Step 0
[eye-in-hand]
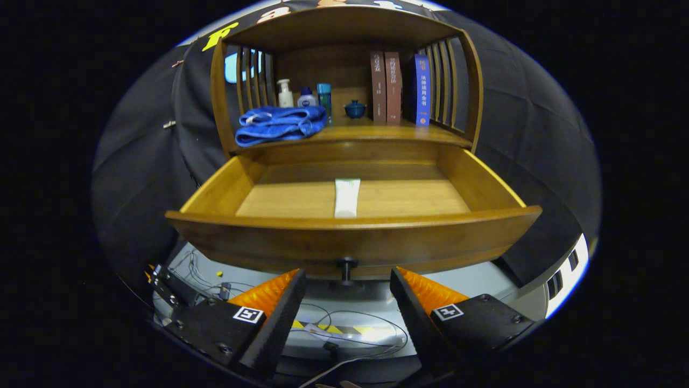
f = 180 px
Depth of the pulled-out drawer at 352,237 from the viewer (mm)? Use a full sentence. The pulled-out drawer at 352,237 lies at roughly 133 millimeters from the camera.
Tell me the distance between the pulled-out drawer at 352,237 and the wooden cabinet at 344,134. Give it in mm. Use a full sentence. The actual distance between the pulled-out drawer at 352,237 and the wooden cabinet at 344,134 is close to 280 millimeters.
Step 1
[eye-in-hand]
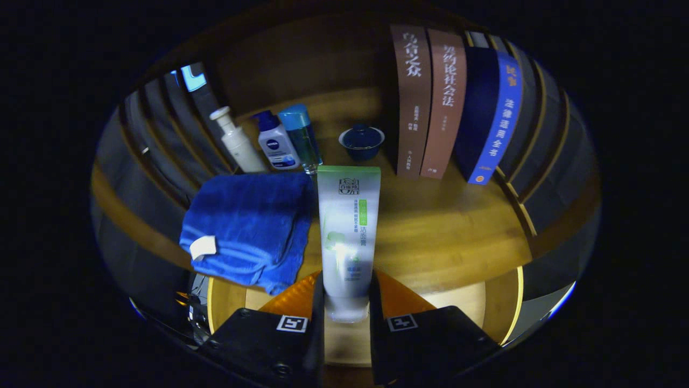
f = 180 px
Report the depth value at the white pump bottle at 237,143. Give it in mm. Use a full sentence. The white pump bottle at 237,143 lies at roughly 234 millimeters from the camera.
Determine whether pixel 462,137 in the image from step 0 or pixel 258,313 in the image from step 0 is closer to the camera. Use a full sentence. Depth-wise, of pixel 462,137 in the image from step 0 and pixel 258,313 in the image from step 0, the nearer is pixel 258,313 in the image from step 0.
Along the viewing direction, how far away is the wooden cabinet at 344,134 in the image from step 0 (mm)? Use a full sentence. The camera sees the wooden cabinet at 344,134 in the image from step 0 at a depth of 340 millimeters.
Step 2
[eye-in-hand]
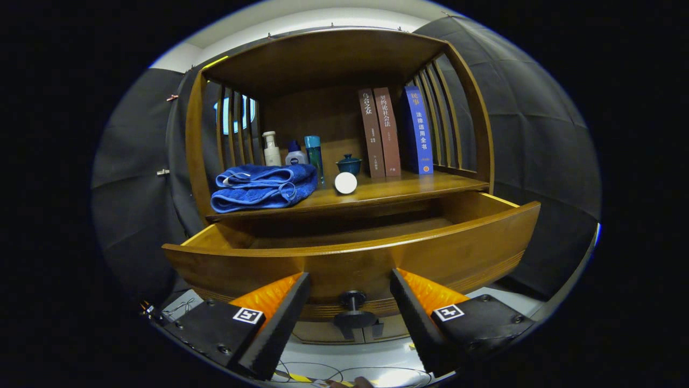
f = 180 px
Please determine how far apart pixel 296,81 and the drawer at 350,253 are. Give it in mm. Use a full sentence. The estimated distance from the drawer at 350,253 to pixel 296,81 is 586 millimeters.
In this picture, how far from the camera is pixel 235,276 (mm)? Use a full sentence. The distance between the lens and pixel 235,276 is 140 millimeters.
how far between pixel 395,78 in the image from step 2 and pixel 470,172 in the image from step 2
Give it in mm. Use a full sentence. Pixel 395,78 in the image from step 2 and pixel 470,172 in the image from step 2 are 457 millimeters apart.
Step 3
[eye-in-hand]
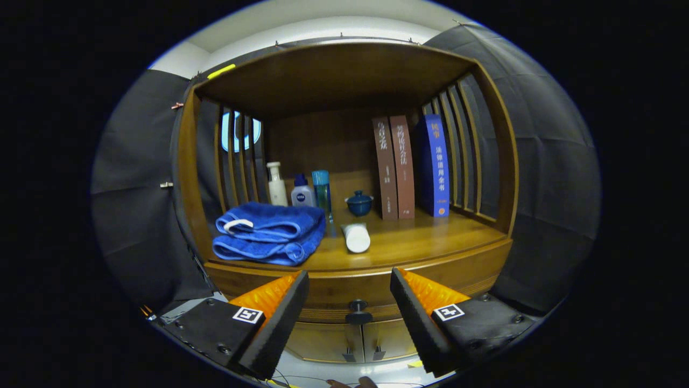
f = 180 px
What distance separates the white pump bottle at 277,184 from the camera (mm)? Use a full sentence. The distance from the camera to the white pump bottle at 277,184 is 434 millimeters.
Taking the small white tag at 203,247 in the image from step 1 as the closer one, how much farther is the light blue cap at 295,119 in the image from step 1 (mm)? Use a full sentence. The extra depth of the light blue cap at 295,119 in the image from step 1 over the small white tag at 203,247 in the image from step 1 is 51 millimeters.
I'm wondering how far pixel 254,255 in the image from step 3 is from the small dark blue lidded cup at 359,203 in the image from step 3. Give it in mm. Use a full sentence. Going straight from the small dark blue lidded cup at 359,203 in the image from step 3 to pixel 254,255 in the image from step 3 covers 283 millimeters.
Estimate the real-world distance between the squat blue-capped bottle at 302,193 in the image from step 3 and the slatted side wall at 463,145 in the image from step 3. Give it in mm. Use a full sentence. The squat blue-capped bottle at 302,193 in the image from step 3 and the slatted side wall at 463,145 in the image from step 3 are 425 millimeters apart.
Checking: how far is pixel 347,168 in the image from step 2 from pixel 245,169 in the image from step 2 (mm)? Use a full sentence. The 3D distance between pixel 347,168 in the image from step 2 and pixel 245,169 in the image from step 2 comes to 263 millimeters.
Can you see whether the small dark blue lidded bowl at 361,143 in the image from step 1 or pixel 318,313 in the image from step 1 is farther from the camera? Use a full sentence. Of the small dark blue lidded bowl at 361,143 in the image from step 1 and pixel 318,313 in the image from step 1, the one sitting further away is the small dark blue lidded bowl at 361,143 in the image from step 1.
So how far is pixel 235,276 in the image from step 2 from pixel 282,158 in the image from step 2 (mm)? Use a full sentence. The distance of pixel 235,276 in the image from step 2 from pixel 282,158 in the image from step 2 is about 519 millimeters.
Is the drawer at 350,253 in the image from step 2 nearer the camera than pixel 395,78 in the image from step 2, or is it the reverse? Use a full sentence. Comparing the drawer at 350,253 in the image from step 2 and pixel 395,78 in the image from step 2, the smaller distance from the camera belongs to the drawer at 350,253 in the image from step 2.
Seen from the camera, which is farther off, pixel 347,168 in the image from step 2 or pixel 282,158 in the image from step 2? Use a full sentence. Of pixel 347,168 in the image from step 2 and pixel 282,158 in the image from step 2, the one farther from the camera is pixel 282,158 in the image from step 2.
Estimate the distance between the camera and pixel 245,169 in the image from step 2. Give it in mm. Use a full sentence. Pixel 245,169 in the image from step 2 appears at a camera distance of 330 millimeters.
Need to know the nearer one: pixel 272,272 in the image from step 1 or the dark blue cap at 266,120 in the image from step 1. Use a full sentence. Of pixel 272,272 in the image from step 1 and the dark blue cap at 266,120 in the image from step 1, the one in front from the camera's view is pixel 272,272 in the image from step 1.
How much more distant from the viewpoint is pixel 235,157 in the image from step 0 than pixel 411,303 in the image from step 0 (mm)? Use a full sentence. The depth of pixel 235,157 in the image from step 0 minus the depth of pixel 411,303 in the image from step 0 comes out to 240 millimeters.
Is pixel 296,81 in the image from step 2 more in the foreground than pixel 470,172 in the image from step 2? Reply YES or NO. NO
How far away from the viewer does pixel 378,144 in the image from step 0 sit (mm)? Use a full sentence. The camera is separated from pixel 378,144 in the image from step 0 by 430 millimeters.
